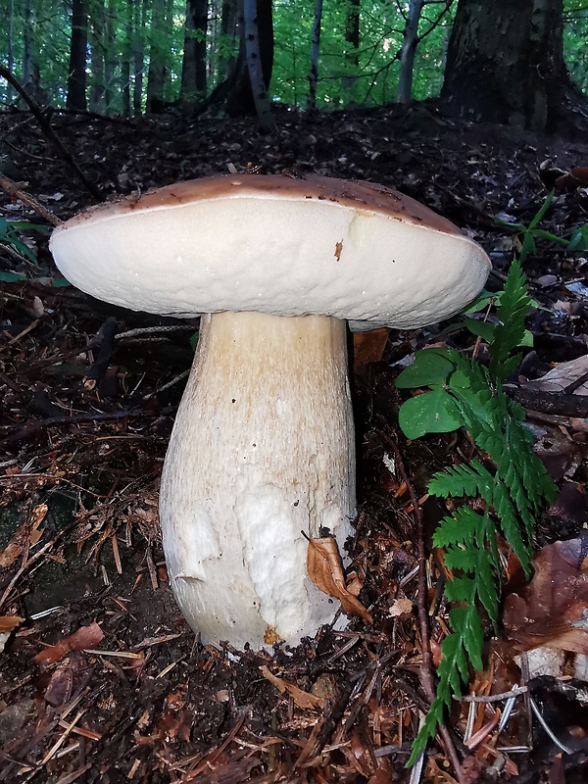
From this photo, how wide is the thick mushroom stem seen at (257, 474)? (in centimeters) Somewhere near 8.1 centimeters.
From this photo, how wide is the mushroom seen at (267, 367)? (in centimeters) Somewhere near 17.0 centimeters.
From this photo, how wide is the fallen leaf seen at (332, 575)? (in centimeters) Somewhere near 1.3 centimeters.
Is the mushroom seen at (267, 367) nearer the camera than the brown mushroom cap seen at (274, 251), or is it the reverse? The brown mushroom cap, by the look of it.
Guess how far the fallen leaf seen at (332, 575) is from the lens. (in centimeters) Estimated at 28.1 centimeters.
How far is it from the mushroom seen at (267, 367) over to the thick mushroom stem seen at (257, 474)? (in centimeters) Around 4.6 centimeters.
